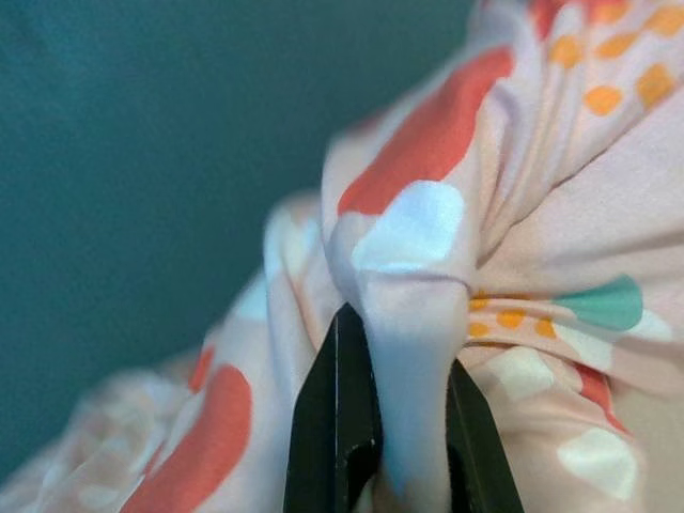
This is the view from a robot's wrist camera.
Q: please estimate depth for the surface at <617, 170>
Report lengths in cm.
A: It's 10.8 centimeters away.
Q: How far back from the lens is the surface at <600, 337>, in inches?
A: Looks like 4.4 inches.
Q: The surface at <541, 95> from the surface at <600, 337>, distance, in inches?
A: approx 2.5 inches
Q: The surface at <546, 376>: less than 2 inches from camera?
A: No.
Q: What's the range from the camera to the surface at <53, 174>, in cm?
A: The surface at <53, 174> sits about 22.9 centimeters away.
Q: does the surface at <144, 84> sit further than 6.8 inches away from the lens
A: Yes.
